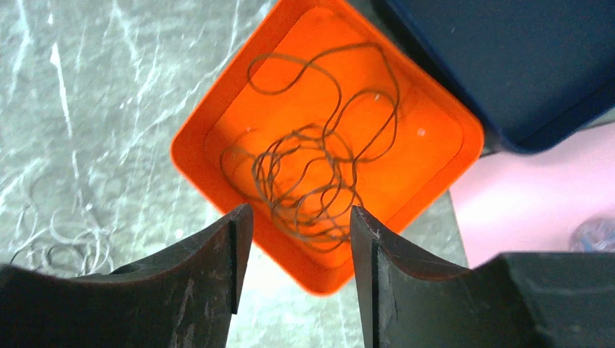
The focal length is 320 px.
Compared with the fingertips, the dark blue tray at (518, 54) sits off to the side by 6.8 in to the right.
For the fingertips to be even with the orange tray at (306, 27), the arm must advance 7.8 in.
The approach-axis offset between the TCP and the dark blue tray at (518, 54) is 6.2 in.
